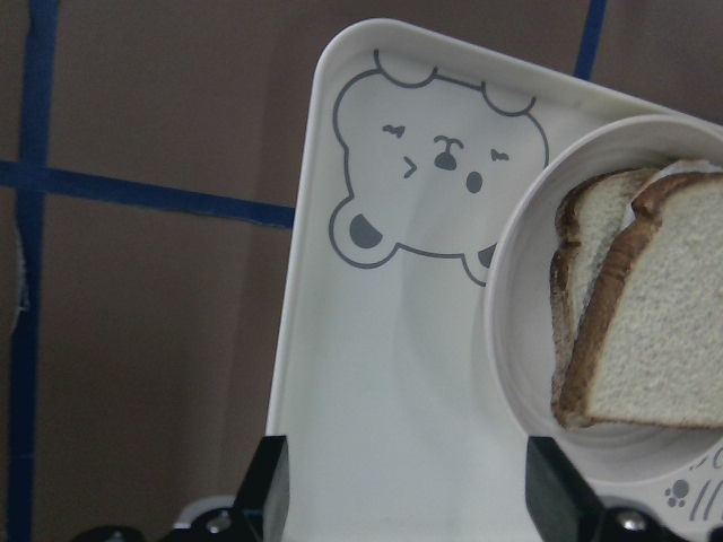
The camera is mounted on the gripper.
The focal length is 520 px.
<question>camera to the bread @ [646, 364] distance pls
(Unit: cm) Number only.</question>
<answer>27.4</answer>
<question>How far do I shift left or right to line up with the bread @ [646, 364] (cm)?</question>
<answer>right 13.4</answer>
